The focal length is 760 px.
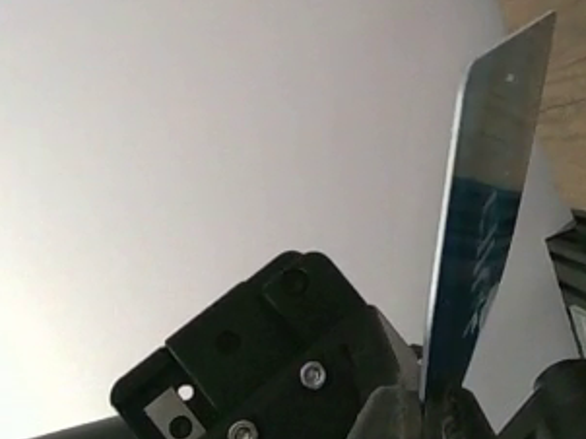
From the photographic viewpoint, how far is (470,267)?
0.084 meters

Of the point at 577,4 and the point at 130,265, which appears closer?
the point at 577,4

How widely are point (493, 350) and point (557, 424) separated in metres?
0.330

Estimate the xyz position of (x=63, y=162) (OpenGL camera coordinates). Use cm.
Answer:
(-18.8, 4.9, -66.3)

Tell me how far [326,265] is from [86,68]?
1.637 feet

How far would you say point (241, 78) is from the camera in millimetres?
666

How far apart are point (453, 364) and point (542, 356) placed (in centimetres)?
66.9

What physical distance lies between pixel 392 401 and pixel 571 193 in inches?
21.93

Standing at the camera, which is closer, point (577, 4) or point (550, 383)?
point (550, 383)

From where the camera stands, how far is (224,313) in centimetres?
21.1

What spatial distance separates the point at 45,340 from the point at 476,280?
0.640 meters

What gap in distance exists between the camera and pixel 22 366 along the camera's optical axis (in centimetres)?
67.9

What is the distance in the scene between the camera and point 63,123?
0.660 m

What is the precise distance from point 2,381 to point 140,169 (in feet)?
0.679

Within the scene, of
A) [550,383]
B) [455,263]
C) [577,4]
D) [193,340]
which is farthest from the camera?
[577,4]

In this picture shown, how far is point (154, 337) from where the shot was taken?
0.684 metres

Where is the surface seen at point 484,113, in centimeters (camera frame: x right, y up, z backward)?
(2.1, 1.2, -8.3)

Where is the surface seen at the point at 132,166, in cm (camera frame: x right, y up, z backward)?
(-13.3, 4.6, -66.7)

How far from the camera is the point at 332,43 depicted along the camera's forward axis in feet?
2.189

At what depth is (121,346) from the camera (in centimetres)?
68.3

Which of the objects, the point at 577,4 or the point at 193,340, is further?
the point at 577,4

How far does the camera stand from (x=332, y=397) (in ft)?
0.620

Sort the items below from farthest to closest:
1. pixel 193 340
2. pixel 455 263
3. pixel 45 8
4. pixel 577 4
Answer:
1. pixel 45 8
2. pixel 577 4
3. pixel 193 340
4. pixel 455 263
